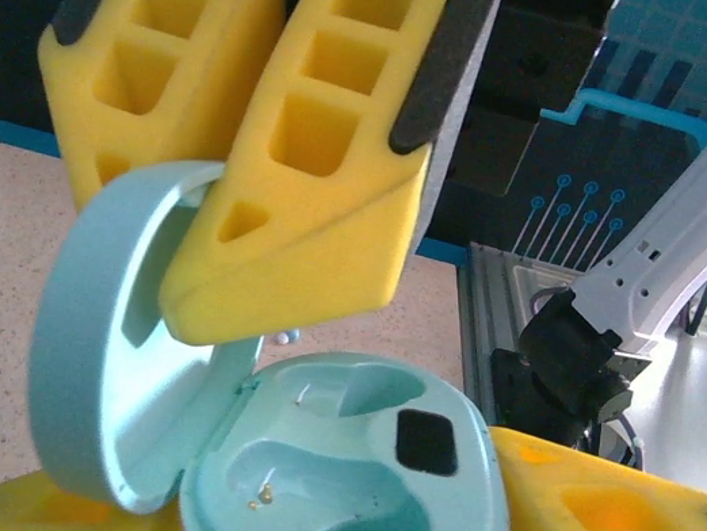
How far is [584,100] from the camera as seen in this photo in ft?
2.057

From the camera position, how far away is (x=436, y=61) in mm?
68

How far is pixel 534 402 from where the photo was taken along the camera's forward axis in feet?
1.487

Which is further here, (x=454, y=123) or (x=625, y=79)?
(x=625, y=79)

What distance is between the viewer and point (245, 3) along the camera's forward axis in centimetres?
7.7

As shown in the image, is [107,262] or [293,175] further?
[293,175]

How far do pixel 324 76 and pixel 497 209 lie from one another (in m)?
0.675

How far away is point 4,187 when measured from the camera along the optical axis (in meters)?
0.607

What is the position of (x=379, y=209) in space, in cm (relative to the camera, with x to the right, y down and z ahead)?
(0.3, -0.7, 6.6)

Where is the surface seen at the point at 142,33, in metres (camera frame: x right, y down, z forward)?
(-0.030, -0.033, 0.073)

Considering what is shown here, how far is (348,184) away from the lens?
0.065 meters

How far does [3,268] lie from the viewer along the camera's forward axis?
50.5 centimetres

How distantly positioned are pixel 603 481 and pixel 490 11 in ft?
0.210

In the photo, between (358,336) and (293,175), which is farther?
(358,336)

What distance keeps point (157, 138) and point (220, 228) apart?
0.016 meters

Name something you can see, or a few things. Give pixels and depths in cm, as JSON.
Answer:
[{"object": "pale blue charging case", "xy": [352, 478], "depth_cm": 6.6}]

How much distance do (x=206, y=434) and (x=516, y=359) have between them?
0.531 m

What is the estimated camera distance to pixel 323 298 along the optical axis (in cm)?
7.5
